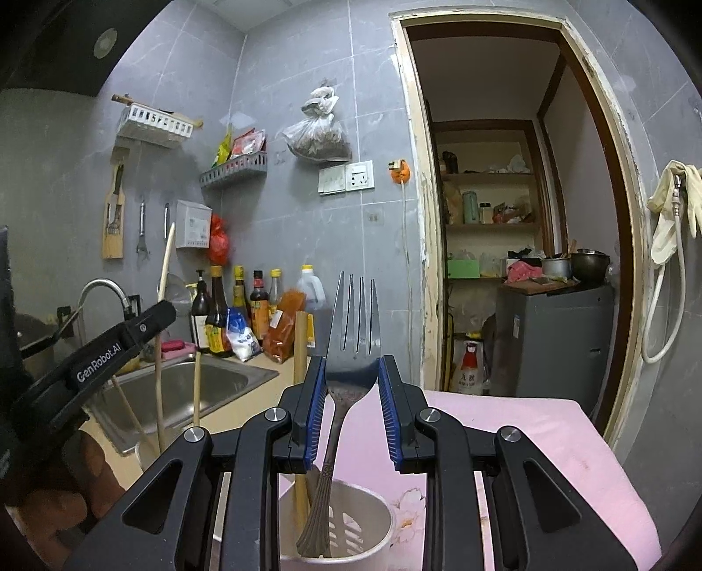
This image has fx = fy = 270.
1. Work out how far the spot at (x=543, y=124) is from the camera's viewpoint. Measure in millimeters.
1233mm
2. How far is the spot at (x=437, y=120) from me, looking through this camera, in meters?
1.666m
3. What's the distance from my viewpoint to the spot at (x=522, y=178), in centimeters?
155.9cm
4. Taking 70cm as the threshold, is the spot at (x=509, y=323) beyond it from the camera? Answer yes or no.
yes
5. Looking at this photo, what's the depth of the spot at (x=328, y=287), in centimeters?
79.6cm
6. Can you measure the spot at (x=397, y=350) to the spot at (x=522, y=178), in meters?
1.731m
